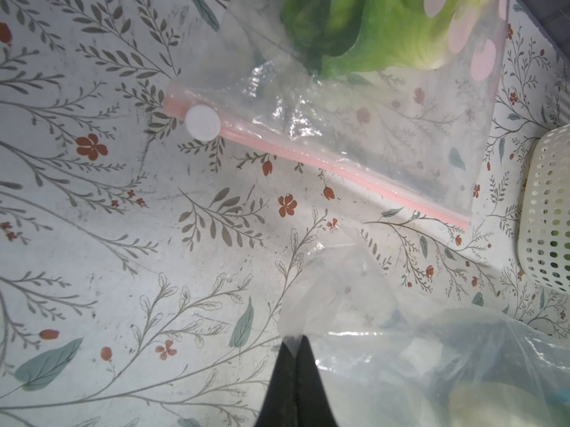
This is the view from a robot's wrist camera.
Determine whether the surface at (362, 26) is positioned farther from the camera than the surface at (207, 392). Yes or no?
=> No.
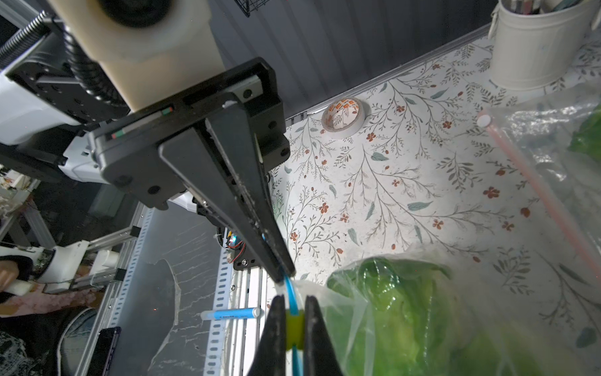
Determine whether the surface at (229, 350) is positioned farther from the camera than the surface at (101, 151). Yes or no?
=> Yes.
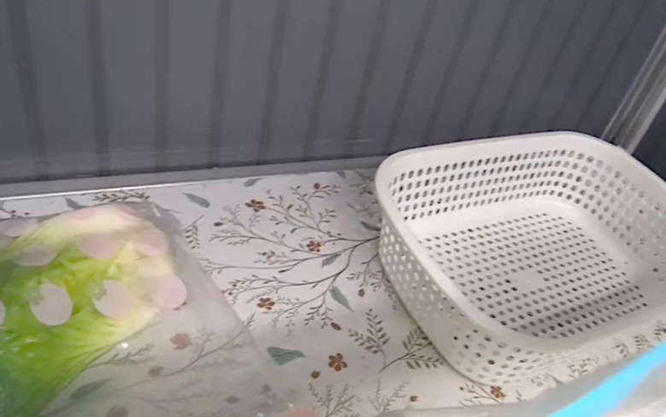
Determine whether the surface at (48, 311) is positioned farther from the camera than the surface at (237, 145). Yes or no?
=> No.
